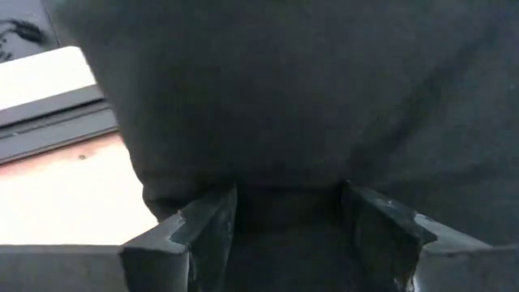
Compared with the fingertips, the black garment seen at (325, 96) sits off to the side by 1.2 centimetres right.
In this image, the depth of the black garment seen at (325, 96) is roughly 9.5 centimetres.
